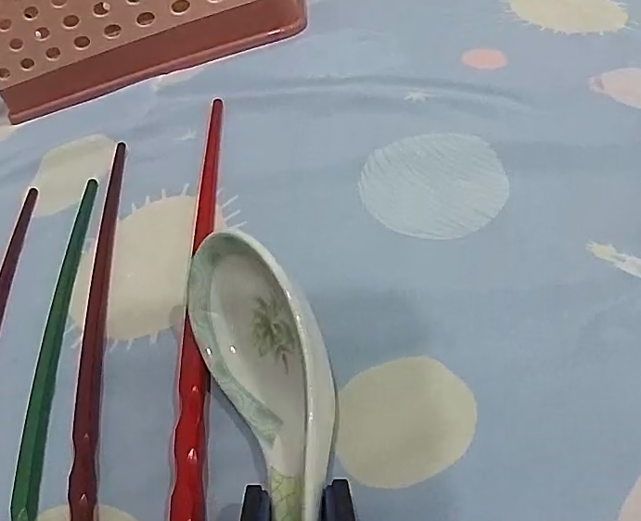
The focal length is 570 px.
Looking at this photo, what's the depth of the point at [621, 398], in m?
0.121 metres.

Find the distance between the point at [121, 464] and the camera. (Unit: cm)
13.8 centimetres.

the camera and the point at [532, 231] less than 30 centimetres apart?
Yes.

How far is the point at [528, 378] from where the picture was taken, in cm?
13.0 centimetres.

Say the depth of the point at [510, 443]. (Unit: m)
0.121 metres.

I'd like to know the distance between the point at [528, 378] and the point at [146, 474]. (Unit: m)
0.099 metres.

